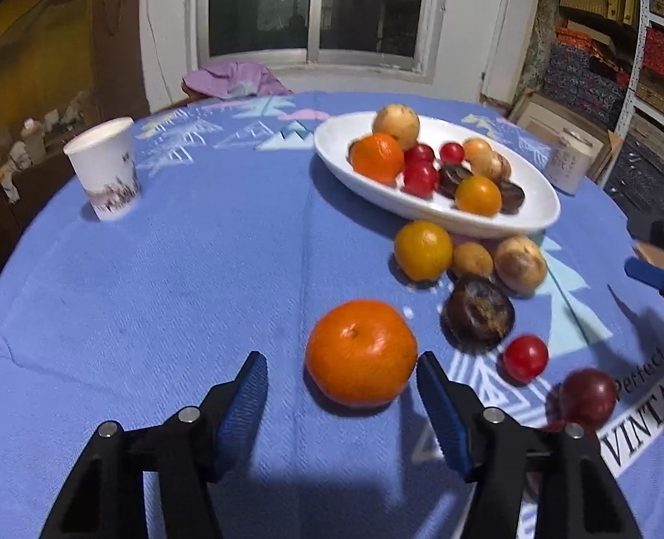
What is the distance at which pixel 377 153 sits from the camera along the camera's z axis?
0.727 feet

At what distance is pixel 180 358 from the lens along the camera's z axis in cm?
13.8

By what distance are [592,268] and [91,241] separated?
478mm

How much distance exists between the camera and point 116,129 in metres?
0.201

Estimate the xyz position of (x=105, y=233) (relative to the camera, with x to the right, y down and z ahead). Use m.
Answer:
(-0.206, -0.036, 0.209)

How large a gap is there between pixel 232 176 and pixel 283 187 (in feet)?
0.200

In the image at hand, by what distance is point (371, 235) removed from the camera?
21.4 cm

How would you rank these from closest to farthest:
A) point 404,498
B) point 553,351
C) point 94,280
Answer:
point 404,498
point 553,351
point 94,280

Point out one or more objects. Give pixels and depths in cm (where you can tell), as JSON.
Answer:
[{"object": "white dish", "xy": [528, 218]}, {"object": "blue-clothed worktop", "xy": [153, 280], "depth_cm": 17.5}]

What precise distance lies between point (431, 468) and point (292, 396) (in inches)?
2.91

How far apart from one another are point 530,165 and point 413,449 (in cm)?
33.4

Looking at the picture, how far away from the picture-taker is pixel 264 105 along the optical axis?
18.08 inches

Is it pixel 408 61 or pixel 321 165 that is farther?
pixel 408 61

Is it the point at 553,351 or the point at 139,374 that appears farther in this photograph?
the point at 553,351

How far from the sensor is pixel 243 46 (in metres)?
1.102

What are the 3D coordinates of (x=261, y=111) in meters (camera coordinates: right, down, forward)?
(-0.119, -0.266, 0.434)

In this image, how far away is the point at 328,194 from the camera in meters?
0.253

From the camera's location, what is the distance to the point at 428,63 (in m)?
1.178
